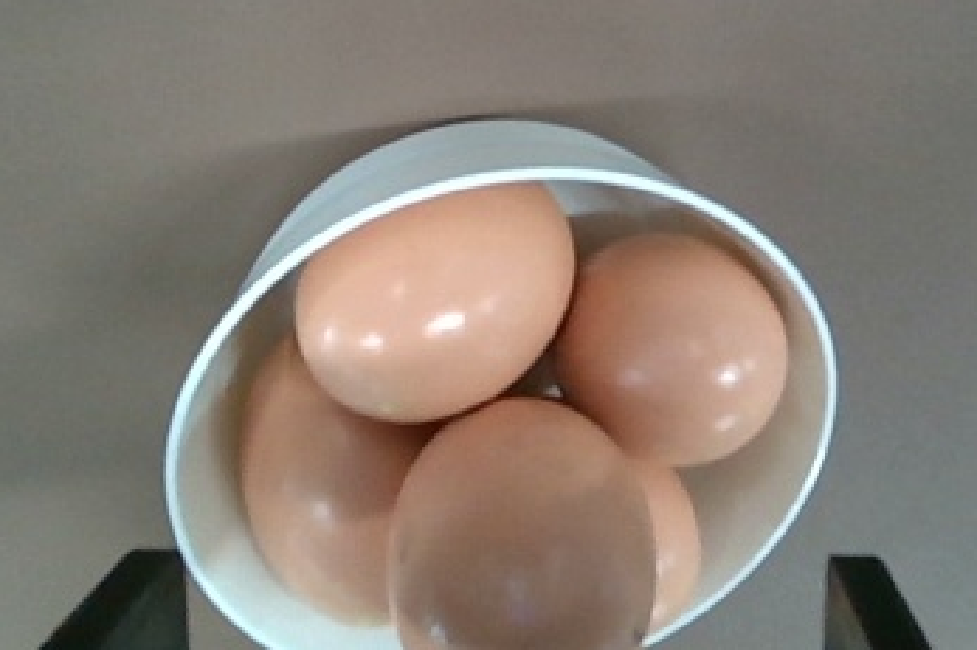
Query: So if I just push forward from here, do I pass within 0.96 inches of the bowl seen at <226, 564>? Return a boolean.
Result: False
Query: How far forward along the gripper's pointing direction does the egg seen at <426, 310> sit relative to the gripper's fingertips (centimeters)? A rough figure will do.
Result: 1
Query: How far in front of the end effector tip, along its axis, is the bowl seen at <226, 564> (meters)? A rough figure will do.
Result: 0.03
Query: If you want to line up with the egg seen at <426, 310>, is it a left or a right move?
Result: left
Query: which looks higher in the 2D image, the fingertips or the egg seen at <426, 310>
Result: The egg seen at <426, 310>
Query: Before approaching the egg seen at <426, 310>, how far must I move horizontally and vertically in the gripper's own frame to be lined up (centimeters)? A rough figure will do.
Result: left by 1 and up by 4
